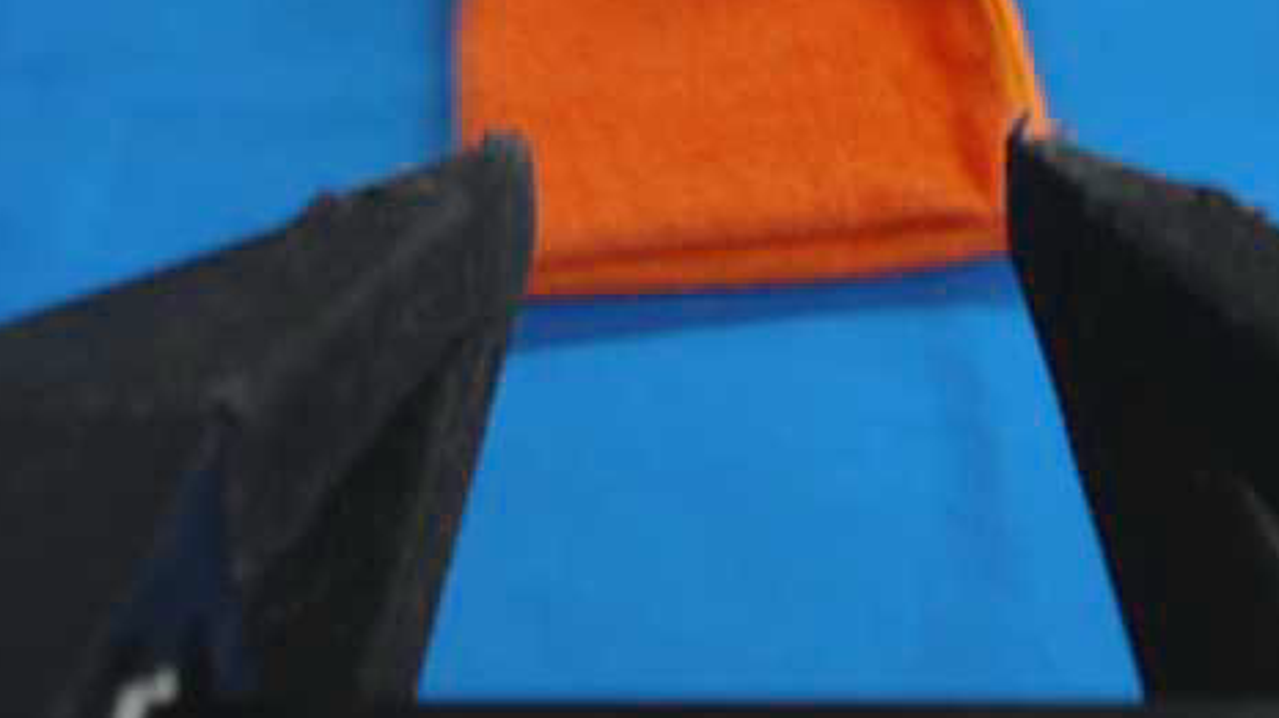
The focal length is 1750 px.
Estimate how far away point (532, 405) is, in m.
0.402
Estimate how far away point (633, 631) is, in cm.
36.7
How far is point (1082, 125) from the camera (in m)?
0.445
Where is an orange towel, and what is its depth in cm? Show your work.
Location: (746, 37)
Endpoints: (460, 75), (1014, 10)
Size in pixels = sqrt((1014 - 460)^2 + (75 - 10)^2) = 558 px
True size: about 14.4 cm
Distance = focal length * true size / size in pixels = 1750 * 14.4 / 558 = 45.2 cm
